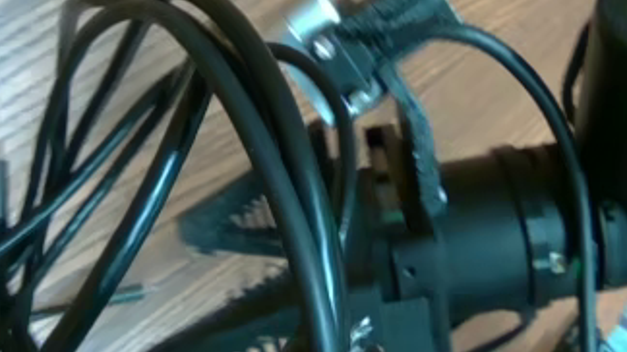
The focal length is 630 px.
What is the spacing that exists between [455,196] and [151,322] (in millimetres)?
222

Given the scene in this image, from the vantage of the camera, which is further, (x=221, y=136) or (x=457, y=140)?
(x=457, y=140)

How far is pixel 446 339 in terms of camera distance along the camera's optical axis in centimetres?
18.8

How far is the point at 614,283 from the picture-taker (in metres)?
0.206

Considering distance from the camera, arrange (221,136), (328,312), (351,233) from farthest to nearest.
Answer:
(221,136) → (351,233) → (328,312)

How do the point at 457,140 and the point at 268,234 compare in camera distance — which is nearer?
the point at 268,234

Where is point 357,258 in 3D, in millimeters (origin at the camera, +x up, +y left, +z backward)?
(-24, -13, -182)

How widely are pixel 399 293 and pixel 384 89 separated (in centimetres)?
6.1

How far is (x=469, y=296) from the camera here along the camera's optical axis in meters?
0.207

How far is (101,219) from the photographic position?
34.8 centimetres

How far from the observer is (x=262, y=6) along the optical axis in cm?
41.5

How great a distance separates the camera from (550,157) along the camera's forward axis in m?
0.213

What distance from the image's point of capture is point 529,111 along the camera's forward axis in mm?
593

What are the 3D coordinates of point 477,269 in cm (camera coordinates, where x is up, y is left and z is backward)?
(-3.0, -5.3, -20.4)

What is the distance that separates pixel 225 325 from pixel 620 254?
0.127 meters

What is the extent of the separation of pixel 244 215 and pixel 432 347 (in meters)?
0.121

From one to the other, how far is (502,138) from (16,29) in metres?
0.405

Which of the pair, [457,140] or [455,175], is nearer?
[455,175]

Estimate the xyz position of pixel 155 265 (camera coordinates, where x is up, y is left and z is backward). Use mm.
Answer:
(-51, 90, -367)

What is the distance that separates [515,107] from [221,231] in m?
0.385

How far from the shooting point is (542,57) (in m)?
0.610

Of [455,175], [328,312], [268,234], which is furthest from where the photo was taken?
[268,234]

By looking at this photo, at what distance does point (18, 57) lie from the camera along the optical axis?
0.325 metres
